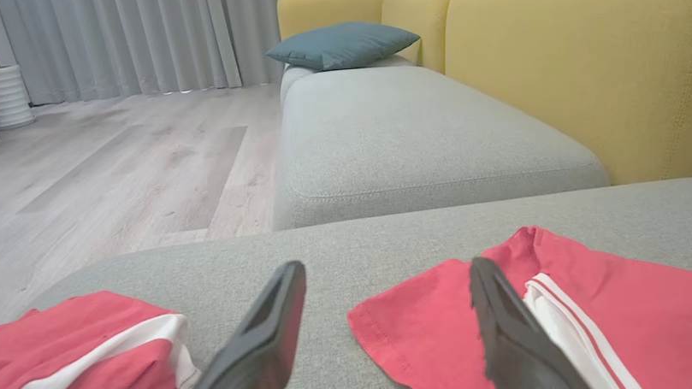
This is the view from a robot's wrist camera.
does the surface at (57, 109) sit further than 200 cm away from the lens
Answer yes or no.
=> yes
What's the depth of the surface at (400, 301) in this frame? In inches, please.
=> 11.2 in
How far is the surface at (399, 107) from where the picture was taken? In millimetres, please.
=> 960 mm
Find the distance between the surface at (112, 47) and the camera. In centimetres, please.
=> 352.9 cm
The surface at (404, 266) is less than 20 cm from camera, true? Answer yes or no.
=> no
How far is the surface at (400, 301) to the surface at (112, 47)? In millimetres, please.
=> 3934 mm
